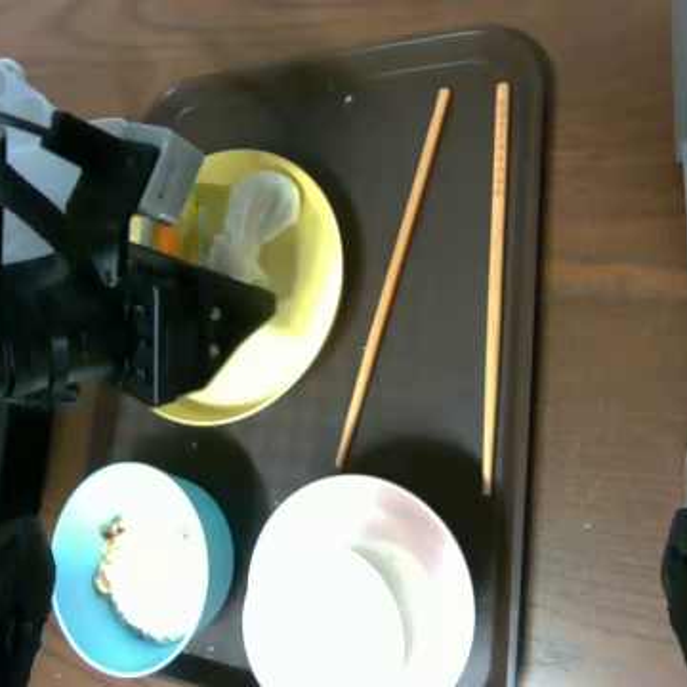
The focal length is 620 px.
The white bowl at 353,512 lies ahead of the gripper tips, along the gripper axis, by 18.4 centimeters.
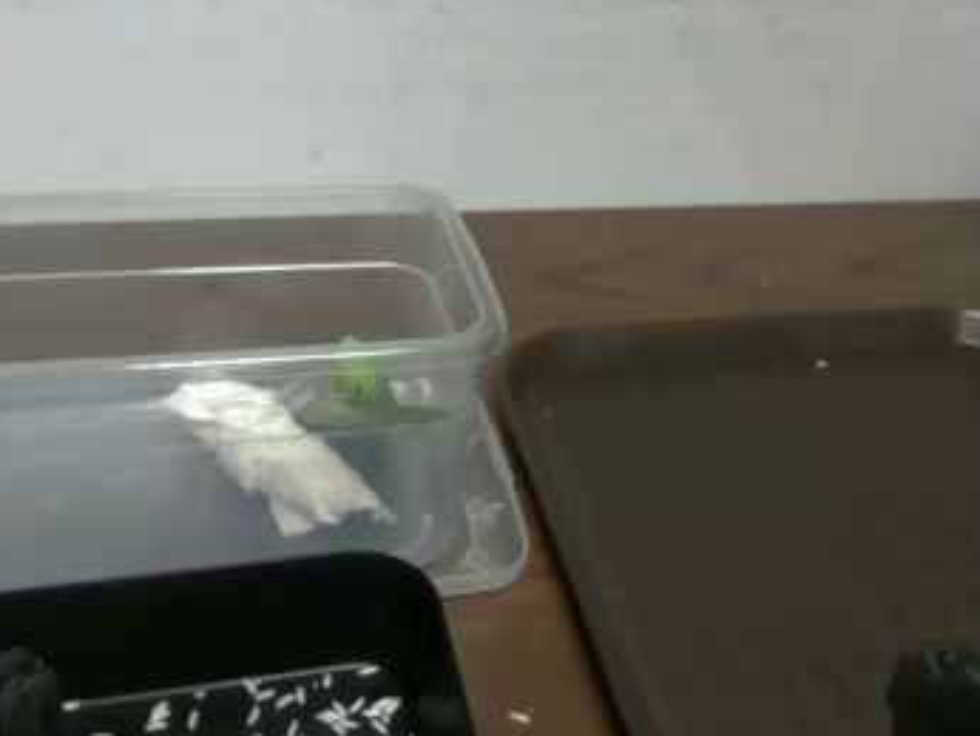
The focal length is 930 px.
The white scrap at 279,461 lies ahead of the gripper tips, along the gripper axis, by 18.0 centimeters.
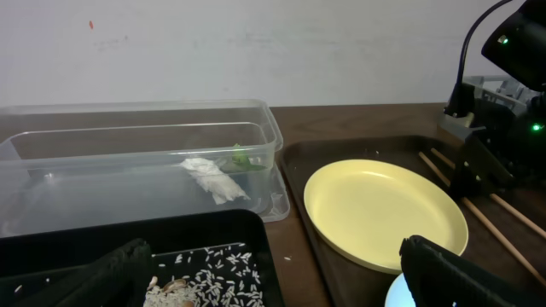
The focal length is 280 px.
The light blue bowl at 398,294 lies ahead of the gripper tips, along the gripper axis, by 7.0 centimeters.
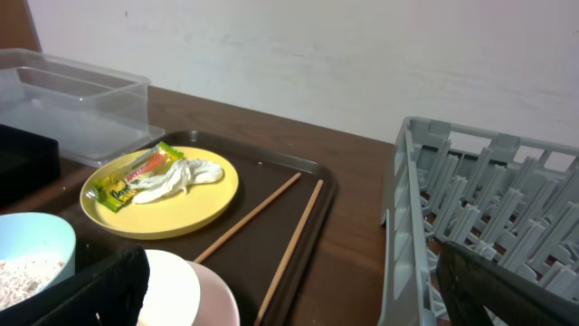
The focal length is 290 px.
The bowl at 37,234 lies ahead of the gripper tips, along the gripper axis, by 14.6 centimeters.
